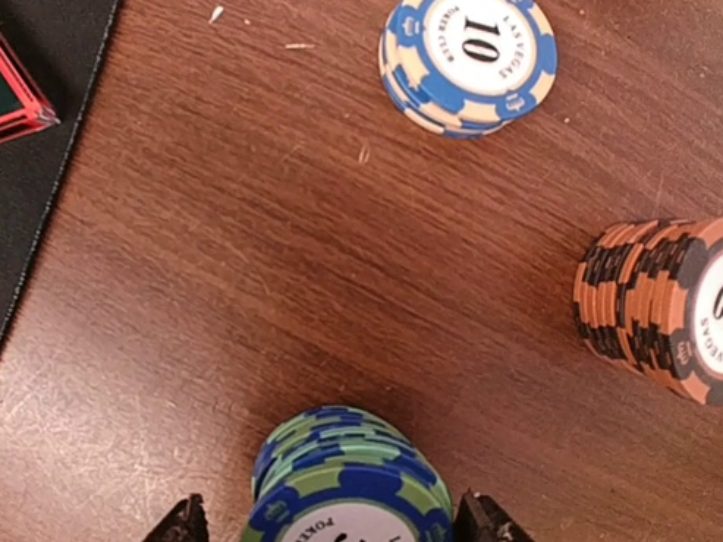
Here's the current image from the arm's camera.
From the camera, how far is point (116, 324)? 111 mm
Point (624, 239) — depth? 110 mm
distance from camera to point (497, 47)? 105 mm
